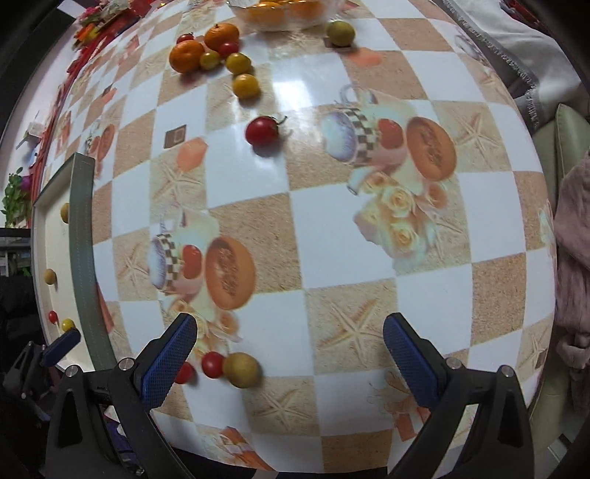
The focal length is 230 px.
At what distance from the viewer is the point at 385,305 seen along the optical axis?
13.6 centimetres

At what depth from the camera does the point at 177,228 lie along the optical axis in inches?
6.47

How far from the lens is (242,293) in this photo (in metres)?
0.155

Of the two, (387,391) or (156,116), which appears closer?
(387,391)

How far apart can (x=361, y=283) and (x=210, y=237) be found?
4.33 inches

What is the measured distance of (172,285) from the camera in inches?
6.53

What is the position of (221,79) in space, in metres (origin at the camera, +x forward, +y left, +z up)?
(0.158, 0.062, 0.158)

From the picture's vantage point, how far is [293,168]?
5.80 inches

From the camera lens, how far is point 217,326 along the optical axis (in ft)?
0.522

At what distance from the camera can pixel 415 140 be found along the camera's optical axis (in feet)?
0.427

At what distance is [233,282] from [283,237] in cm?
4.7

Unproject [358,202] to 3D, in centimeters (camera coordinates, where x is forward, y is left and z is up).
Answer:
(14.0, -4.4, 3.2)

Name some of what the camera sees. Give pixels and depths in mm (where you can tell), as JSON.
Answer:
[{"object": "red tomato", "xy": [213, 363], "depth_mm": 143}, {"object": "olive fruit", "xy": [242, 369], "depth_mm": 134}, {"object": "green fruit", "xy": [340, 32]}]

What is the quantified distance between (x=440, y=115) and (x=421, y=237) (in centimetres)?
10.1

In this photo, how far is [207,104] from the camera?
16.0cm

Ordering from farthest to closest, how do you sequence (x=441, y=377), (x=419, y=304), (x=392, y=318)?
(x=419, y=304) → (x=392, y=318) → (x=441, y=377)

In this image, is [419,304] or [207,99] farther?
[207,99]

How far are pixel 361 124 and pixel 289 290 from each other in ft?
0.419
